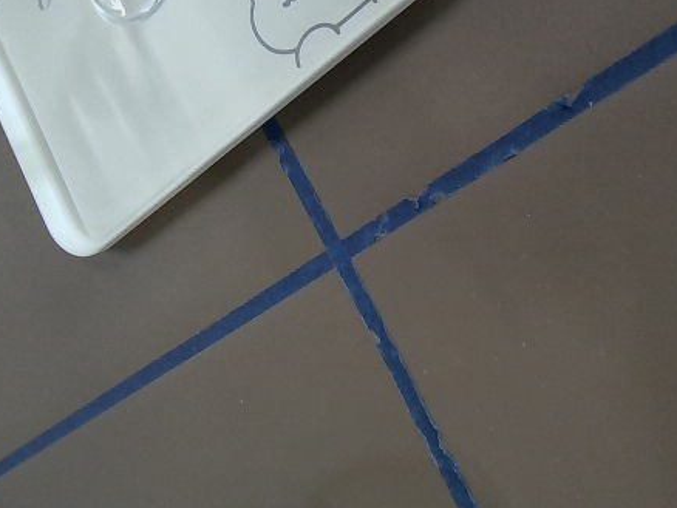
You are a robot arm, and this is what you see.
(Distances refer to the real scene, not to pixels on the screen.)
Between the point at (x=237, y=497) and the point at (x=560, y=297), the distance is 22.1 centimetres.
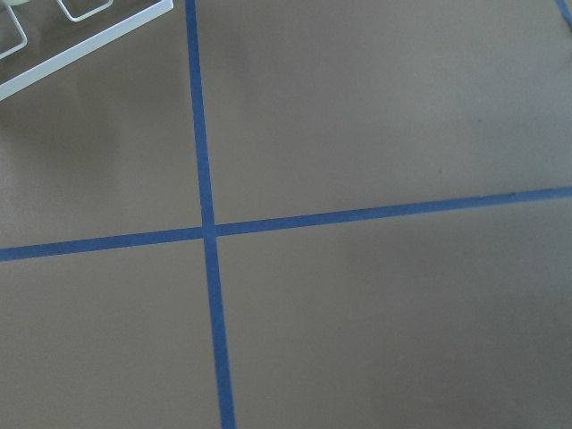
Between the point at (x=544, y=330) and the point at (x=33, y=281), the distance is 39.0 centimetres.
